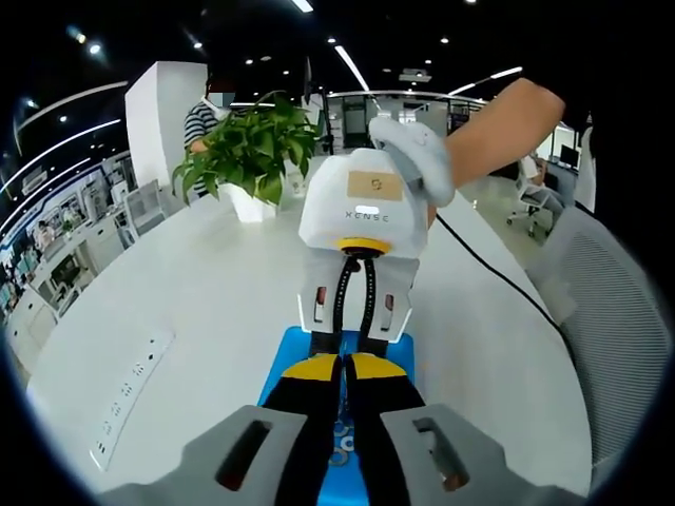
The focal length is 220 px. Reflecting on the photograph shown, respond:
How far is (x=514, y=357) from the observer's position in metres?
0.188

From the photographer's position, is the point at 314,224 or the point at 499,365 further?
the point at 499,365

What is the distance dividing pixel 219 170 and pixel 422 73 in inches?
231.17

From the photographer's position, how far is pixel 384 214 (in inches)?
3.78

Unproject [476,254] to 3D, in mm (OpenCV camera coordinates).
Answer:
(255, 2, 371)

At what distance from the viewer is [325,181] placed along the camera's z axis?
0.108m

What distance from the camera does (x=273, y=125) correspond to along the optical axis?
407 millimetres

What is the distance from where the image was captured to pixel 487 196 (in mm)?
2978

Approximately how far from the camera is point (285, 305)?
0.310m

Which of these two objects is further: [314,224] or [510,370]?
[510,370]

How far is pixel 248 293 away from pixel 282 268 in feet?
0.264

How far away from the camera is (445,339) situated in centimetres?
23.5

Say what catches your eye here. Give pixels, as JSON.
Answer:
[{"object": "container", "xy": [304, 355]}]

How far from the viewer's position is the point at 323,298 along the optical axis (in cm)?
16.0

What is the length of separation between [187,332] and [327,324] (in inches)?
10.01

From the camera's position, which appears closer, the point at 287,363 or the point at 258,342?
the point at 287,363

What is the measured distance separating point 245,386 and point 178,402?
0.319 feet

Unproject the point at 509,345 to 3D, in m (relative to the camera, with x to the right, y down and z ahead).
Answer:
(0.212, 0.116, 0.205)
